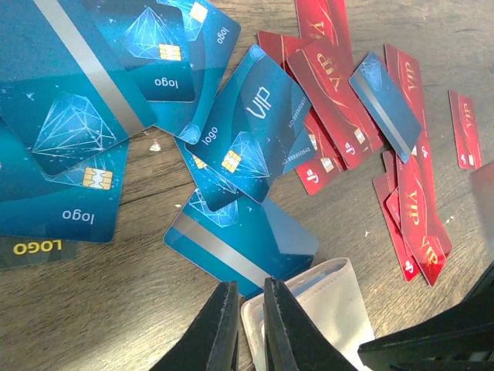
<question>Would the red card located at (461, 104) be right of centre in a horizontally flipped copy of this image?
1. no
2. yes</question>
<answer>1.</answer>
<question>Drag the red card located at (461, 104) horizontally toward the nearest side edge of the frame. Which of its sides is at the front, right or left?
1. right
2. left</question>
<answer>1.</answer>
<question>A robot reported the blue card located at (255, 141) as the more distant object compared with the red card located at (461, 104). Was that report accurate?
1. yes
2. no</question>
<answer>2.</answer>
<question>At a constant speed, which of the red card located at (461, 104) or the blue card located at (255, 141) would the camera reach sooner if heading straight for it?
1. the red card
2. the blue card</question>
<answer>2.</answer>
